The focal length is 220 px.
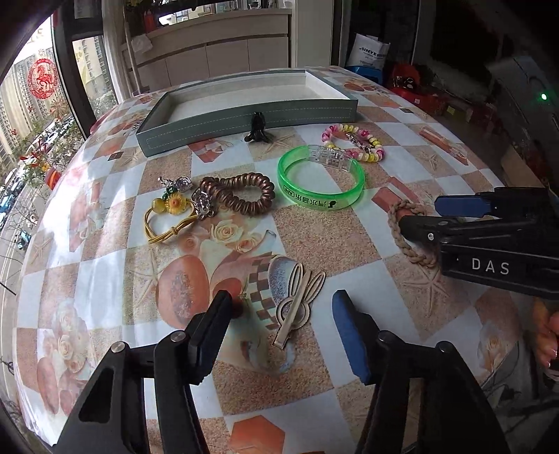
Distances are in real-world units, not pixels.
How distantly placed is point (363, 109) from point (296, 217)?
27.6 cm

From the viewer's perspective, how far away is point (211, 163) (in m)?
0.206

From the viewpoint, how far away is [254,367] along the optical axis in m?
0.104

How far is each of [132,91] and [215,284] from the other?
5.612 ft

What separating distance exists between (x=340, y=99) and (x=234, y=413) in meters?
0.323

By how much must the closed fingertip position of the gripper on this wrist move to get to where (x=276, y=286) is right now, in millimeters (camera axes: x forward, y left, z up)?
(2, 3, 5)

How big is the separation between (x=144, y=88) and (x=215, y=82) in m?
1.257

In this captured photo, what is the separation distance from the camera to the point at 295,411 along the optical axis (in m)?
0.088

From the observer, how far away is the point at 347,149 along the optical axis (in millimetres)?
219

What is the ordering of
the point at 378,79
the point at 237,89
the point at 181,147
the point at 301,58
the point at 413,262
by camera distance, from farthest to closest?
the point at 378,79, the point at 301,58, the point at 237,89, the point at 181,147, the point at 413,262

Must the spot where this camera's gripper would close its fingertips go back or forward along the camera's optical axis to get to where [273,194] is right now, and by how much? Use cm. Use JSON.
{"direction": "forward", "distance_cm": 3.4}

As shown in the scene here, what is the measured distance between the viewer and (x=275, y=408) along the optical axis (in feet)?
0.294

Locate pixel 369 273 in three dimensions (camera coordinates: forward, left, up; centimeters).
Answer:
(13.5, -5.9, -2.3)

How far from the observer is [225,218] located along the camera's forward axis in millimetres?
164

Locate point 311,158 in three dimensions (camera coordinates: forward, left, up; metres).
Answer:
(0.202, -0.029, 0.080)

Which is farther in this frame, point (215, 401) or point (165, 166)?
point (165, 166)

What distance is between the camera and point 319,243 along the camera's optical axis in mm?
149

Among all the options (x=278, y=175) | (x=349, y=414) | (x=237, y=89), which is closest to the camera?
(x=349, y=414)

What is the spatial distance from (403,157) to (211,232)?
22.8 cm

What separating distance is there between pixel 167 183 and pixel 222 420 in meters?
0.198

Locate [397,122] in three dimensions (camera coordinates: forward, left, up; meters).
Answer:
(0.277, -0.189, 0.191)

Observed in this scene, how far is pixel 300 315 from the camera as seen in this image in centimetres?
12.1

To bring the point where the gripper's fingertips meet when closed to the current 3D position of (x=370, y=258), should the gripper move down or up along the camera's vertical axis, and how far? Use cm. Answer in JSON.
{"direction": "up", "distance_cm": 2.1}

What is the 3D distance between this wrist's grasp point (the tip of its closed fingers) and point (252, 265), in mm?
28

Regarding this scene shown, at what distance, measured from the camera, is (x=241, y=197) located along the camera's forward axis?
0.177 meters

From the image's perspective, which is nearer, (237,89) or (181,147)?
(181,147)
